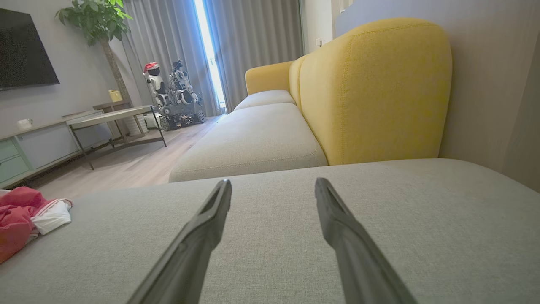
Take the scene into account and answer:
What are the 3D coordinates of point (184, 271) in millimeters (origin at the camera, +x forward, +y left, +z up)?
(62, 26, -31)

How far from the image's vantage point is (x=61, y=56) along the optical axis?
2327 mm

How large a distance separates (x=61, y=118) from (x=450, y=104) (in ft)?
10.401

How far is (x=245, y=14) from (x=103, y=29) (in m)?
2.002

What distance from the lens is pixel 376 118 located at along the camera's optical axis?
21.79 inches

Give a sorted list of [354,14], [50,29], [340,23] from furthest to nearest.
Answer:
[50,29]
[340,23]
[354,14]

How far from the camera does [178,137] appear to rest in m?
2.664

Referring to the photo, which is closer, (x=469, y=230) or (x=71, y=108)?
(x=469, y=230)

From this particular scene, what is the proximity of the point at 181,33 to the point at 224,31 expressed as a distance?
2.293ft

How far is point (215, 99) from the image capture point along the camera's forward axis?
375.4 cm

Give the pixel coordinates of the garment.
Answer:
(25, 219)

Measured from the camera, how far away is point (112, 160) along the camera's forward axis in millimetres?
2163

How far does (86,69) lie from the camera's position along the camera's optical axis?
8.701ft

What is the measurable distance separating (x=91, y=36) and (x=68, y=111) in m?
1.090

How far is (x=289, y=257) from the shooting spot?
255mm

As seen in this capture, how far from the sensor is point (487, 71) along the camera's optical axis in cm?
43.1

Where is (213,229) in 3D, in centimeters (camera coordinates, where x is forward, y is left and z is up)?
(8.0, 2.2, -2.3)

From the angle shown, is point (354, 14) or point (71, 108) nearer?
point (354, 14)
